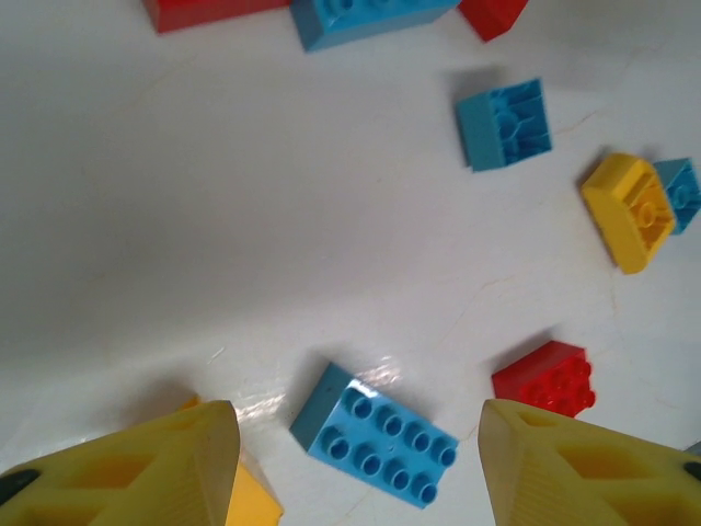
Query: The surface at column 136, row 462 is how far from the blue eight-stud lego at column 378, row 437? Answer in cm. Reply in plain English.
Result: From the blue eight-stud lego at column 378, row 437 to the surface at column 136, row 462 it is 10.7 cm.
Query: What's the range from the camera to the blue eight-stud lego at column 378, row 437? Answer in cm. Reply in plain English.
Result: The distance from the camera to the blue eight-stud lego at column 378, row 437 is 16.2 cm.
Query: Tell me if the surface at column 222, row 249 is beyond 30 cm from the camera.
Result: no
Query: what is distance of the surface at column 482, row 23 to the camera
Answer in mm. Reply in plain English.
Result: Seen from the camera, the surface at column 482, row 23 lies at a depth of 187 mm.
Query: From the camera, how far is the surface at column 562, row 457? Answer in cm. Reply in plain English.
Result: The range from the camera to the surface at column 562, row 457 is 6.6 cm.
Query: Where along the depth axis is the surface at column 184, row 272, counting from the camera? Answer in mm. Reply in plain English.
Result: The depth of the surface at column 184, row 272 is 145 mm.
